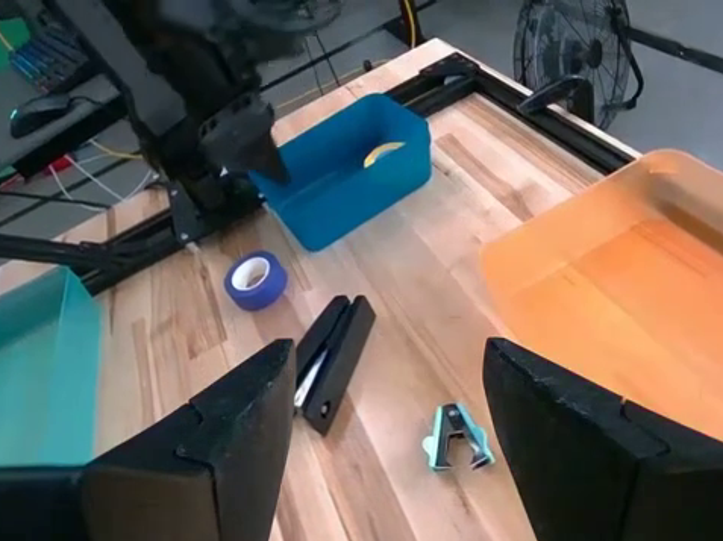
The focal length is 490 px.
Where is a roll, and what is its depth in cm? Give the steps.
Position in the image: (255, 282)
Endpoints: (232, 298), (280, 263)
Apparent size = √((280 − 232)² + (298 − 263)²) = 59 px
Real size ≈ 6.1 cm
Distance = focal length × real size / apparent size = 490 × 6.1 / 59 = 50.7 cm
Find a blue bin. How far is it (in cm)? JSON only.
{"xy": [338, 191], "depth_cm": 50.2}
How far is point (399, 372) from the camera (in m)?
0.414
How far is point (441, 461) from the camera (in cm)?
33.8
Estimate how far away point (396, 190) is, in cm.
53.8
